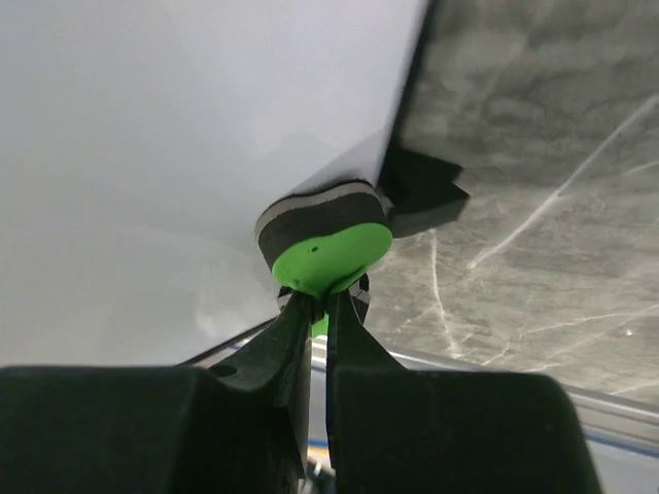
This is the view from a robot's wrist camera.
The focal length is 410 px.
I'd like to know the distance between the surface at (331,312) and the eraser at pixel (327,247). roughly 1.8 centimeters
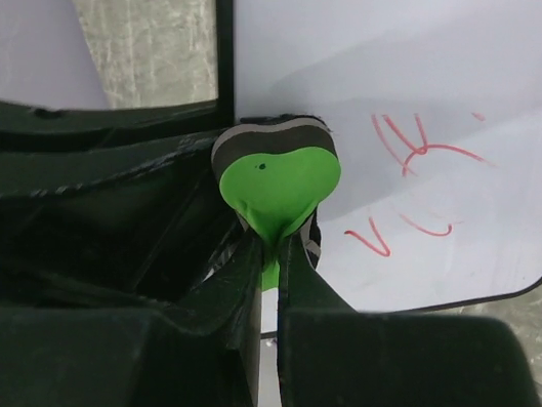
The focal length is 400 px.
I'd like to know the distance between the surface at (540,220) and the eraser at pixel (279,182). roughly 17.8 centimeters
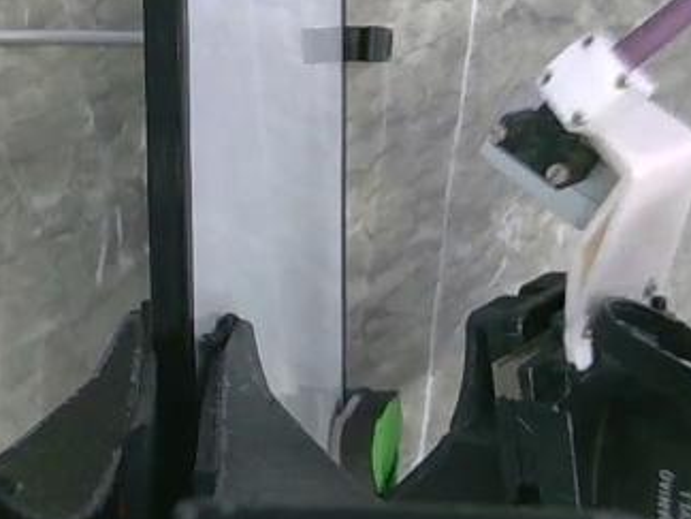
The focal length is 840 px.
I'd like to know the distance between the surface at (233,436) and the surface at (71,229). roughly 21.3 centimeters
